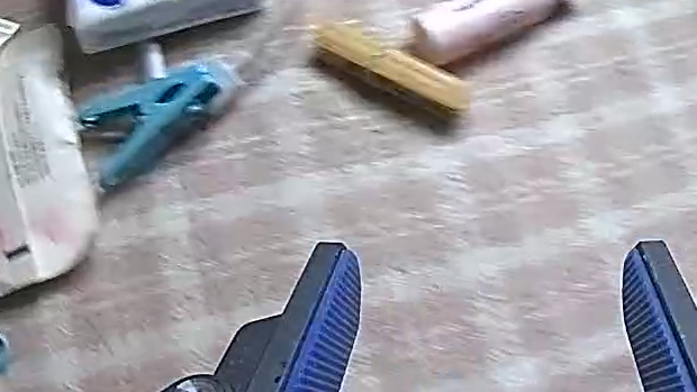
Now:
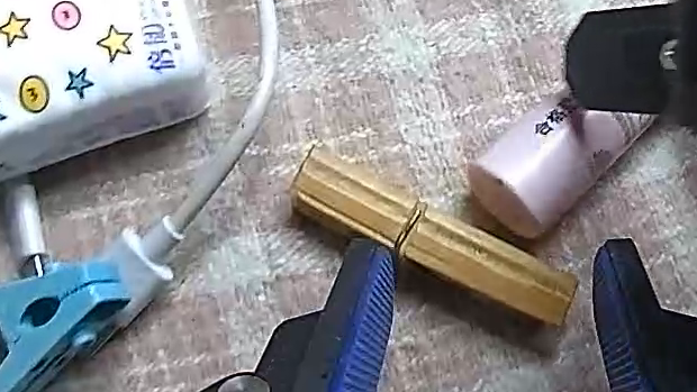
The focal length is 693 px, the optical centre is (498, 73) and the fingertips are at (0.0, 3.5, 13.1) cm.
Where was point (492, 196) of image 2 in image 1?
[425, 43]
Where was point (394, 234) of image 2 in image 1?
[368, 61]
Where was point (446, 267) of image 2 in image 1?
[398, 78]
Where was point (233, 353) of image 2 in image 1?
[276, 133]
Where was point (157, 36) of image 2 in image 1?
out of view
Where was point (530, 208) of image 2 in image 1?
[446, 48]
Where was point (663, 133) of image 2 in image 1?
[532, 23]
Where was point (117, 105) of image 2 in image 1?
out of view
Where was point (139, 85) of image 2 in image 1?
out of view
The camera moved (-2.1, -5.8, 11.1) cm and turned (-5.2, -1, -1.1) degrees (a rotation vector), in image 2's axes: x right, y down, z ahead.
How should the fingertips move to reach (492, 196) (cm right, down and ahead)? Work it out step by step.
Same point in image 1: (425, 43)
Lens distortion: small
Without the rotation = (425, 43) rotated by (5.2, 1, 1.1) degrees = (438, -22)
Disparity in y = -22 - 196 = -218 px
Pixels from centre = -22 - 73 = -95 px
Depth = (focal length * move down - pixels from centre * move ahead) / disparity = (693 * (-5.8) - (-95) * 11.1) / (-218) = (-4019.4 - (-1054.5)) / (-218) = -2964.9 / (-218) = 13.6 cm
Right of the camera = (x - centre x) * depth / focal length = (492 - 498) * 13.6 / 693 = -0.1 cm
Down from the camera = (y - centre y) * depth / focal length = (196 - 73) * 13.6 / 693 = 2.4 cm
From the fingertips = (right, down, depth) - fingertips = (-0.1, 2.4, 13.6) - (0.0, 3.5, 13.1) = (-0.1, -1.1, 0.5) cm
Is that point where the fingertips would close? maybe
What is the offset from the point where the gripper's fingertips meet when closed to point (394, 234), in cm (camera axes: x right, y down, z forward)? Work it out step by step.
Same point in image 1: (368, 61)
Lens distortion: small
Without the rotation = (368, 61) rotated by (5.2, 1, 1.1) degrees = (381, -4)
Disparity in y = -4 - 234 = -238 px
Pixels from centre = -4 - 73 = -77 px
Depth = (focal length * move down - pixels from centre * move ahead) / disparity = (693 * (-5.8) - (-77) * 11.1) / (-238) = (-4019.4 - (-854.7)) / (-238) = -3164.7 / (-238) = 13.3 cm
Right of the camera ~ -2.1 cm
Down from the camera ~ 3.2 cm
From the fingertips = (right, down, depth) - fingertips = (-2.1, 3.2, 13.3) - (0.0, 3.5, 13.1) = (-2.1, -0.3, 0.2) cm
Is that point where the fingertips would close? maybe
